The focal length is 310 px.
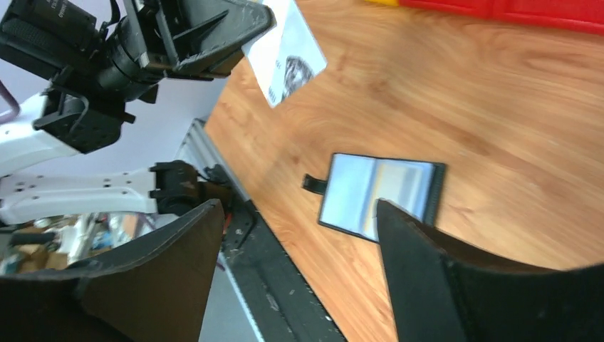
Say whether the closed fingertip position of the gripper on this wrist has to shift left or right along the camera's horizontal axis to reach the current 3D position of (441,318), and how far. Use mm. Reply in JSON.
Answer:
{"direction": "right", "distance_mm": 43}

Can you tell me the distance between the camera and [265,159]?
0.556 metres

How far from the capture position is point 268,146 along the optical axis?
557 mm

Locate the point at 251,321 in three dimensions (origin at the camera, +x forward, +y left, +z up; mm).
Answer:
(480, 75, -240)

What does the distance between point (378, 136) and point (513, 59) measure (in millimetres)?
160

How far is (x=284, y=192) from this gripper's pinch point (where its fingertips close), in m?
0.350

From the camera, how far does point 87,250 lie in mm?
1218

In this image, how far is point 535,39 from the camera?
0.961 ft

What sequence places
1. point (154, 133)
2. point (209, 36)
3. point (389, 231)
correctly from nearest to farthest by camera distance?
1. point (389, 231)
2. point (209, 36)
3. point (154, 133)

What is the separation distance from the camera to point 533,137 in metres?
0.276

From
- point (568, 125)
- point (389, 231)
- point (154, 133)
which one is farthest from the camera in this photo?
point (154, 133)

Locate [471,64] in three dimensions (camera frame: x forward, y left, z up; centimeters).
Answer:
(33.1, -18.8, 11.4)

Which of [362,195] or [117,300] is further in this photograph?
[362,195]

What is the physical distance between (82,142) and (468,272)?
1.267ft

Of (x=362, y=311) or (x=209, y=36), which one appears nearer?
(x=209, y=36)

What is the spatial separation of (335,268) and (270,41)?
29.4 cm

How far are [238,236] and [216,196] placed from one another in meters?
0.084

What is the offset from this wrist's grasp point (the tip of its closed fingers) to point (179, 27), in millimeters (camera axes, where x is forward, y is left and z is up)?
(87, 87, 129)

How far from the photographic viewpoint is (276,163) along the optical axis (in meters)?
0.531

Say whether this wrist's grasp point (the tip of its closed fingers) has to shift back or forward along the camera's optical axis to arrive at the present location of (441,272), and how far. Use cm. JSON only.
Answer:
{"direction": "back", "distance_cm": 7.2}

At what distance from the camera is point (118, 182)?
1.538 ft

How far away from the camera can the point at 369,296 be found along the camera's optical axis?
0.356 meters

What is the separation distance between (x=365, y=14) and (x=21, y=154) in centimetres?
48.1

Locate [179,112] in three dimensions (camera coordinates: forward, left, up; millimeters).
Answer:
(777, 305, 145)

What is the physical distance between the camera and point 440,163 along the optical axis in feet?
1.073

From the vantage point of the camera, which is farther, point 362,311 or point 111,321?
point 362,311

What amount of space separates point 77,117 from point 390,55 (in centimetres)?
37.7
